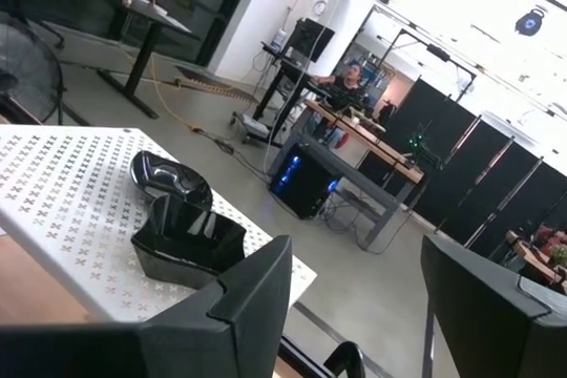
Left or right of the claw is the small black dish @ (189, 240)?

left

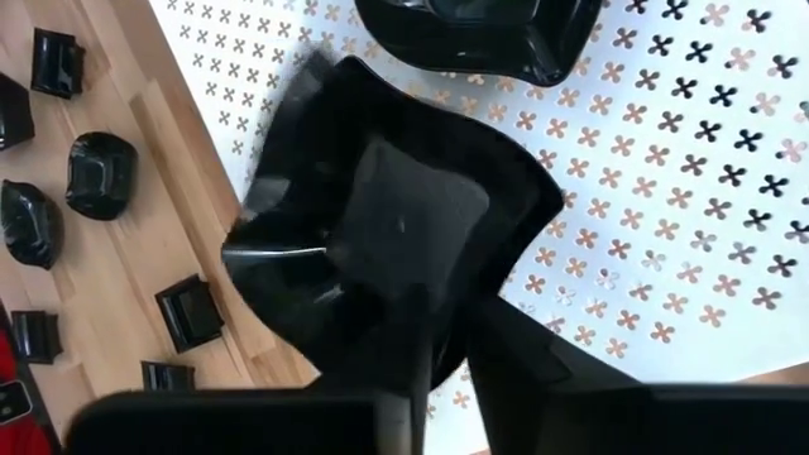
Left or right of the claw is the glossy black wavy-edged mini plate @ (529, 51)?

right

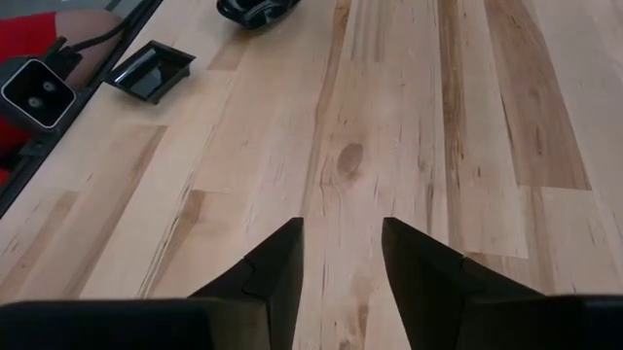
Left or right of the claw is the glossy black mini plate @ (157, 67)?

left

